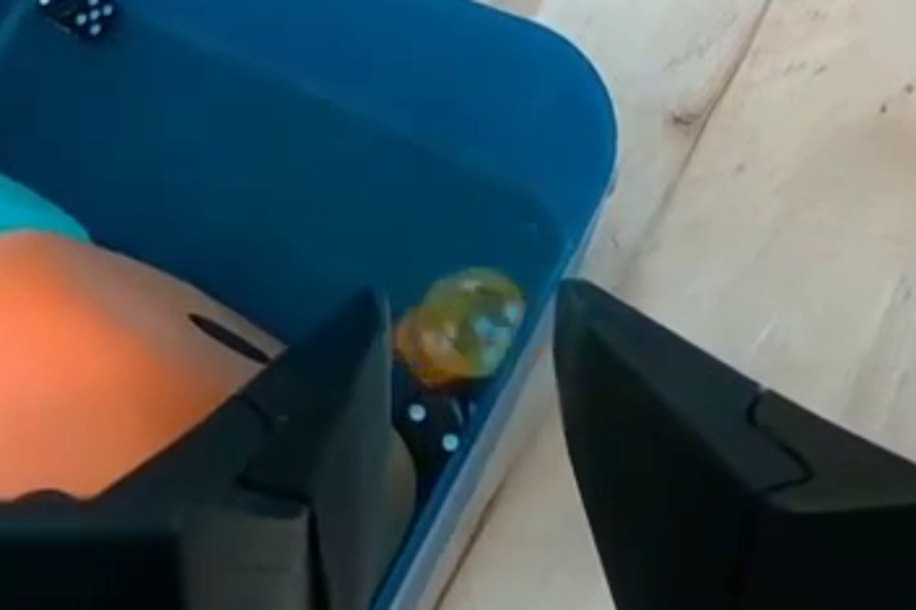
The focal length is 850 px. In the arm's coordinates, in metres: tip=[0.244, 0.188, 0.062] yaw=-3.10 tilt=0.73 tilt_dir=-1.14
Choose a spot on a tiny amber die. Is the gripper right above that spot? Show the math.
Tiny amber die: pixel (460, 328)
Spot straight below the gripper: (568, 375)
Offset right in the image ~ -0.019 m
Offset up in the image ~ 0.009 m
Image right, in the arm's axes = (cos(yaw), sin(yaw)) = (cos(-3.10), sin(-3.10)) = (-0.999, -0.042)
Image up, in the arm's axes = (-sin(yaw), cos(yaw)) = (0.042, -0.999)
Move = offset right * image right + offset up * image up = -0.019 * (-0.999, -0.042) + 0.009 * (0.042, -0.999) = (0.019, -0.008) m
New position = tip + move = (0.244, 0.188) + (0.019, -0.008) = (0.263, 0.180) m
Distance to move = sqrt(0.019**2 + (-0.008)**2) = 0.021 m
Lined up (within 0.02 m)? 0.021 >= 0.02, so no
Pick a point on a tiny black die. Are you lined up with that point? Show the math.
Tiny black die: pixel (76, 6)
Spot straight below the gripper: (568, 375)
Offset right in the image ~ -0.116 m
Offset up in the image ~ 0.094 m
Image right, in the arm's axes = (cos(yaw), sin(yaw)) = (cos(-3.10), sin(-3.10)) = (-0.999, -0.042)
Image up, in the arm's axes = (-sin(yaw), cos(yaw)) = (0.042, -0.999)
Move = offset right * image right + offset up * image up = -0.116 * (-0.999, -0.042) + 0.094 * (0.042, -0.999) = (0.120, -0.089) m
New position = tip + move = (0.244, 0.188) + (0.120, -0.089) = (0.364, 0.099) m
Distance to move = sqrt(0.120**2 + (-0.089)**2) = 0.149 m
Lined up (within 0.02 m)? 0.149 >= 0.02, so no
